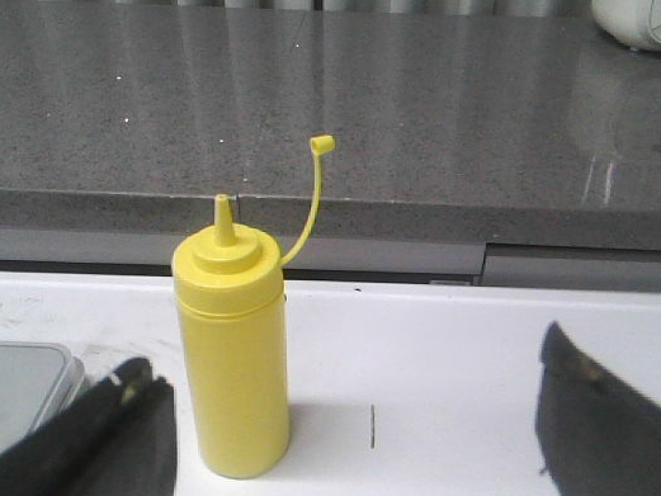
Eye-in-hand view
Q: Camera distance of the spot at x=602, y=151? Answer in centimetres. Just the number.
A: 62.2
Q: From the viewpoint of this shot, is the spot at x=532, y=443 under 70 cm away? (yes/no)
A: yes
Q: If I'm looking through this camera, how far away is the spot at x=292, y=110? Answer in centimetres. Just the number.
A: 69.3
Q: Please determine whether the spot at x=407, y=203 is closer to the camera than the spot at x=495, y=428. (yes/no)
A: no
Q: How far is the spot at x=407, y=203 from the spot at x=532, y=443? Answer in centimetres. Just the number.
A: 21.1
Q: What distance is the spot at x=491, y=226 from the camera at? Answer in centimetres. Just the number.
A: 54.4
